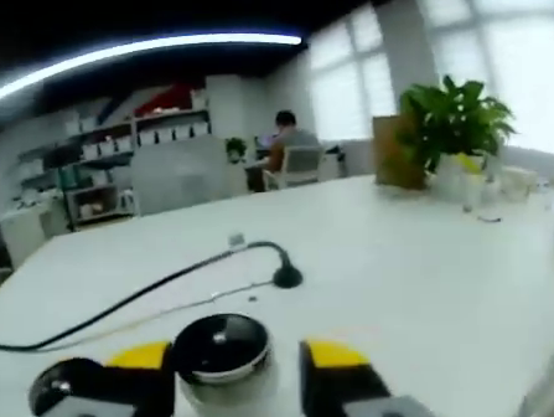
1. How far apart, point to point, are the point at (275, 185) and the white table near (418, 269) (feet)? Roughly is fine.
7 feet
